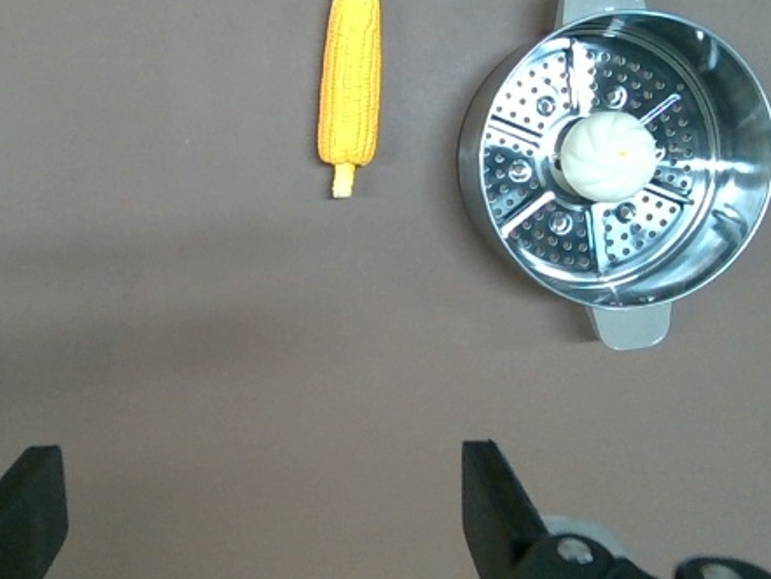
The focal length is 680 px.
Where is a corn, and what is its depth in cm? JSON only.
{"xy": [350, 65], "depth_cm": 55.5}
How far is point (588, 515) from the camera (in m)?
0.635
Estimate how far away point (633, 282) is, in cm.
59.6
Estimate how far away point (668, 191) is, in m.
0.606
